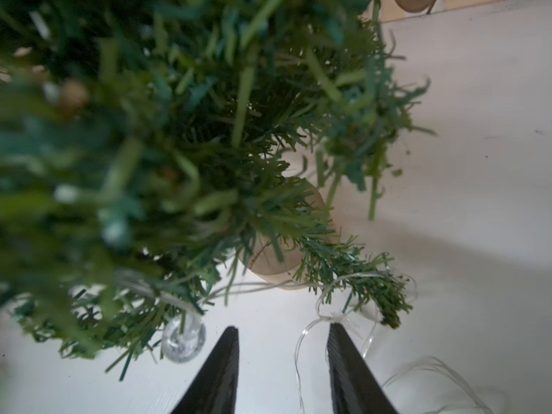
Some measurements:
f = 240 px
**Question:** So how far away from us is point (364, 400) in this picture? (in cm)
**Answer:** About 6.2 cm

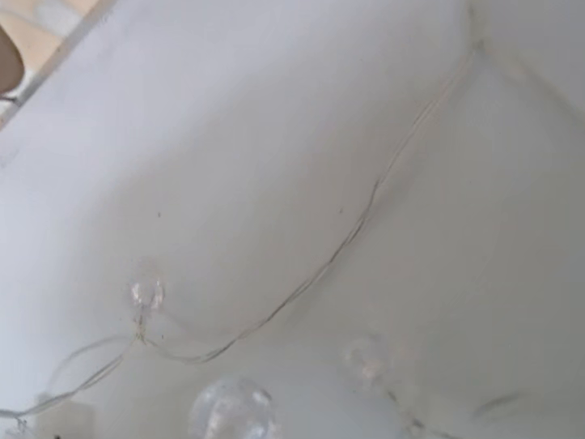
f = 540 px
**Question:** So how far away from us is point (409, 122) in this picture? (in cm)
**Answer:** About 17.9 cm

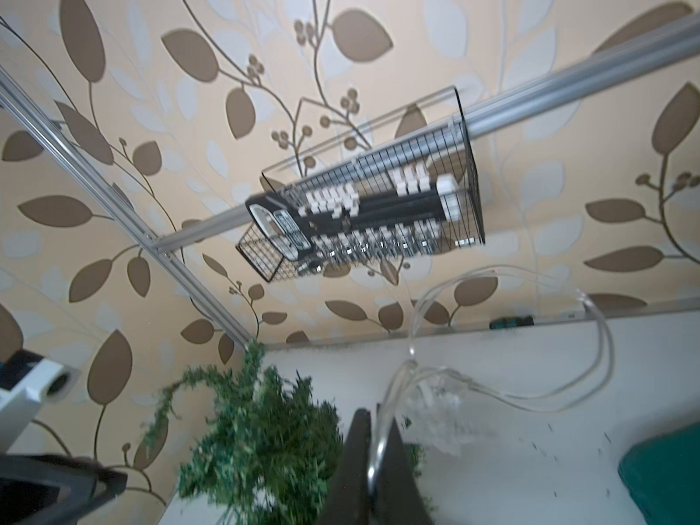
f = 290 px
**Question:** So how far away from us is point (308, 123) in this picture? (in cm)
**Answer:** About 50.6 cm

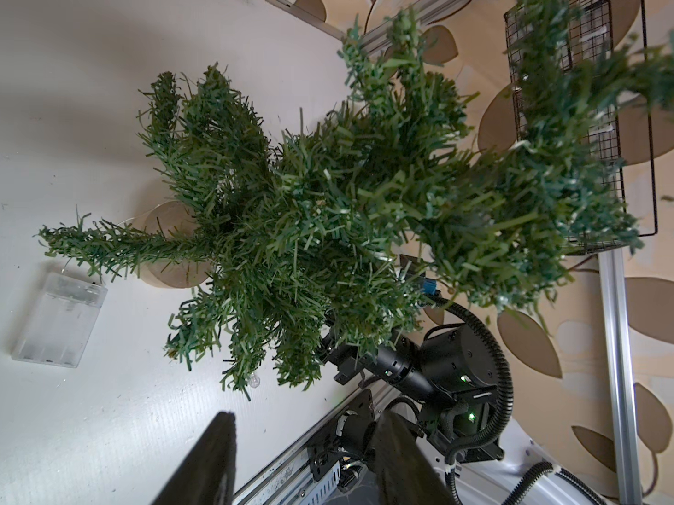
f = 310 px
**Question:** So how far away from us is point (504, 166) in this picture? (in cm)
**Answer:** About 14.2 cm

